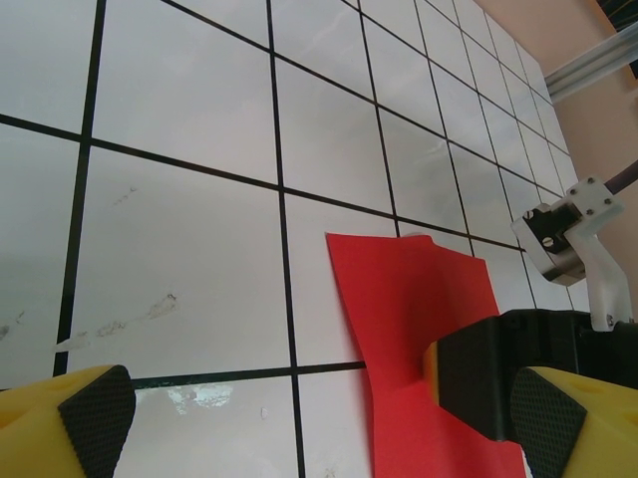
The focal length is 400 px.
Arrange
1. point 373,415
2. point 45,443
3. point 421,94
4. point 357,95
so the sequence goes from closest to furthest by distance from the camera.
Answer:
1. point 45,443
2. point 373,415
3. point 357,95
4. point 421,94

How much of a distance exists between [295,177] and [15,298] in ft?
0.49

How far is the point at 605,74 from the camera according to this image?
0.70m

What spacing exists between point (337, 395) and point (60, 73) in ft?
0.65

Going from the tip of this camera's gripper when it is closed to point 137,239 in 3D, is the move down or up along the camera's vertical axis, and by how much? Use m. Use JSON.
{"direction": "up", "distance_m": 0.035}

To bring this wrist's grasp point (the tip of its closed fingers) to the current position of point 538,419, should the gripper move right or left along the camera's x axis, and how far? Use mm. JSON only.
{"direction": "right", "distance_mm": 46}

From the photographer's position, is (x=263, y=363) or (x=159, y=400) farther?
(x=263, y=363)

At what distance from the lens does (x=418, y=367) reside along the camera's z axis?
252 mm

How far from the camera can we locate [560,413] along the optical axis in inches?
3.02

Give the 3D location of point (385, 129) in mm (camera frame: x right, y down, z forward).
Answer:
(55, -89, 316)

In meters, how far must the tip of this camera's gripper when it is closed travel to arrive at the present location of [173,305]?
0.10

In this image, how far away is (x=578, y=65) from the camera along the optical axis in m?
0.72

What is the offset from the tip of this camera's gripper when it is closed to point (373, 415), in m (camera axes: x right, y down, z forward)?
(0.030, 0.062, 0.123)

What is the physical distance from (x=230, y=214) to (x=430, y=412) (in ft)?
0.57

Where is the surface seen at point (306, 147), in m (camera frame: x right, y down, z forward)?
(-0.007, -0.059, 0.250)

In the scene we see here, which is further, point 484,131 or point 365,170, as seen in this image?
point 484,131

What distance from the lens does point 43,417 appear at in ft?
0.22

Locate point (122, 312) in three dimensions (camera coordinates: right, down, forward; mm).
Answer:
(-77, 28, 154)

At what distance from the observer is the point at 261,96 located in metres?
0.24

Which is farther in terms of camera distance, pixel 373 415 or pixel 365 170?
pixel 365 170

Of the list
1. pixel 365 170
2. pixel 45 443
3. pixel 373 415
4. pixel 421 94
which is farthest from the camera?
pixel 421 94

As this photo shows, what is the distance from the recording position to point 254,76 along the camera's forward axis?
24.1 cm

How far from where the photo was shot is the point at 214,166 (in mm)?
203

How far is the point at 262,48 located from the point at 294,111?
46mm

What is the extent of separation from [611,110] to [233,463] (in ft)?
2.73

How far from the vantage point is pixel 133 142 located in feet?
0.59

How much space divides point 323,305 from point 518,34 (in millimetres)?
667
